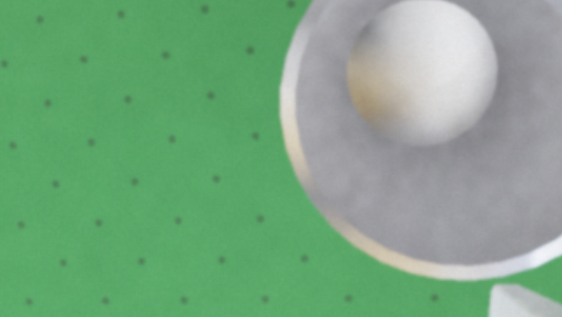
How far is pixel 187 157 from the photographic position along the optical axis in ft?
0.825

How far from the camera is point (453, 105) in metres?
0.236

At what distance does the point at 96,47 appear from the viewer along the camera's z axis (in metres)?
0.247

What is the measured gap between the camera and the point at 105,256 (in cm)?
26.1

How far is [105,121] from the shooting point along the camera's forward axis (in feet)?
0.825

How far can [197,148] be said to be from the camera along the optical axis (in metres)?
0.251

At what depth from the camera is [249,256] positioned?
0.256 m

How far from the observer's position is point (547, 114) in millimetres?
194

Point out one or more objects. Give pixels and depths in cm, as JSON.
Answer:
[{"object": "cup", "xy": [468, 98], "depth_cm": 23.6}]
